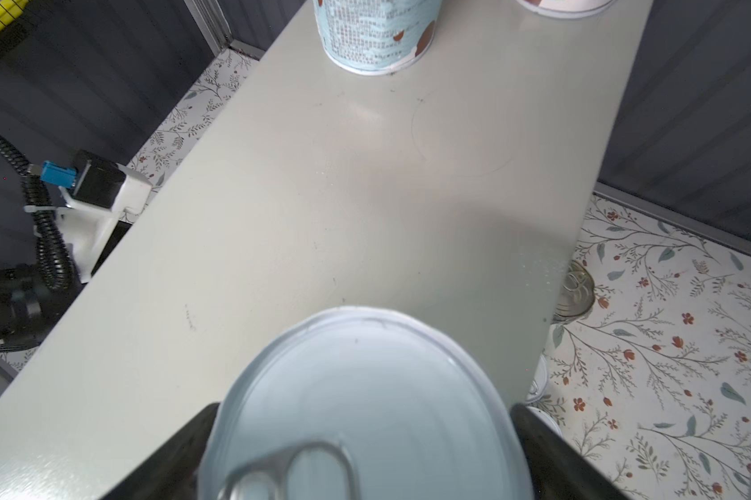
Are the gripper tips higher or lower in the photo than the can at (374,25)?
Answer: lower
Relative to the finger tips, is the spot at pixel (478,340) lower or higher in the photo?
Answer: higher
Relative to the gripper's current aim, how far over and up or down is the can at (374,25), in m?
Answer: 0.007 to the right; 0.116 up
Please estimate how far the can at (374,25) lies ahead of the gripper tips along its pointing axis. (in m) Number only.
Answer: 0.131
